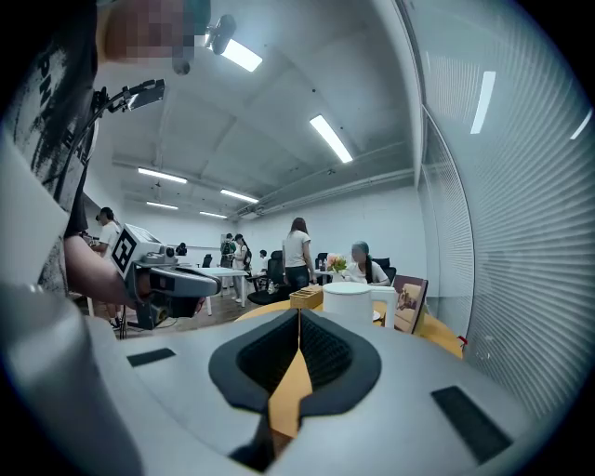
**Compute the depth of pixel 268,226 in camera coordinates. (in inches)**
238.5 in

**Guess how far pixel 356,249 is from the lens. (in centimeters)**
146.9 cm

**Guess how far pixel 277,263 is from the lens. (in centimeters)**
241.8 cm

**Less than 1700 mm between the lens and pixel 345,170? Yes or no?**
No

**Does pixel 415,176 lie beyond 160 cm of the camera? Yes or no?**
Yes

